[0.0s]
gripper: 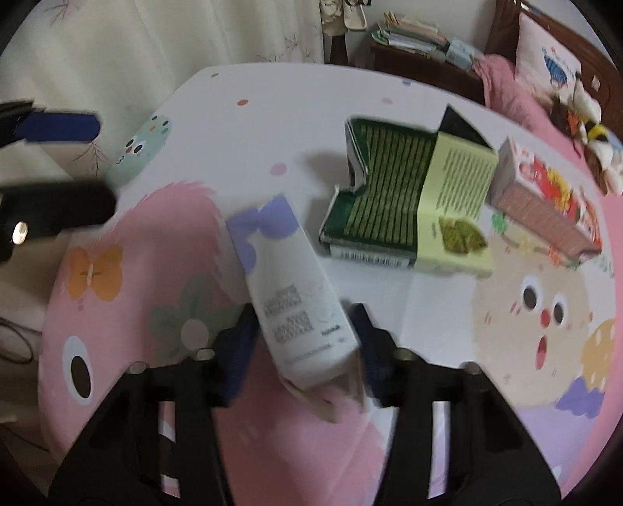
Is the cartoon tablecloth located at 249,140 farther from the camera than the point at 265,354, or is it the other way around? The cartoon tablecloth located at 249,140.
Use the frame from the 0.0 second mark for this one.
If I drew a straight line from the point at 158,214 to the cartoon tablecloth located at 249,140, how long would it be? 3.7 inches.
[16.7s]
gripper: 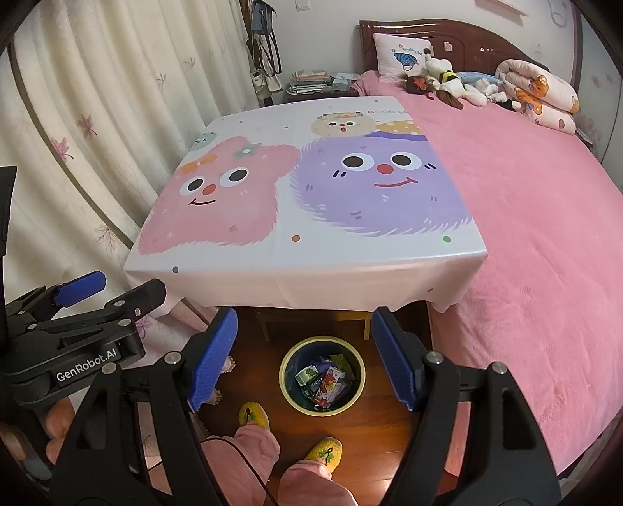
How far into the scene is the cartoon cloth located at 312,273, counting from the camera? 13.3 inches.
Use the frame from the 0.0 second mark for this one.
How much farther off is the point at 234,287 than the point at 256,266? 1.3 inches.
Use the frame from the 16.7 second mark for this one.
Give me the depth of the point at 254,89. 49.6 inches.
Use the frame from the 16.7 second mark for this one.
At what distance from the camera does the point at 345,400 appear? 26.8 inches.
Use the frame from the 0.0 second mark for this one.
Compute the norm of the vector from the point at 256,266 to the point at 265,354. 1.9 inches.
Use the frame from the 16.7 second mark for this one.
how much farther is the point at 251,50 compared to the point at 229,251 29.2 inches.
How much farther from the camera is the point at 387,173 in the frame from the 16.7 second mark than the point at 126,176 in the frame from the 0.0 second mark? 9.6 inches.
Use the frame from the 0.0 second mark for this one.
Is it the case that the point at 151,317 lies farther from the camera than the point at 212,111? No.
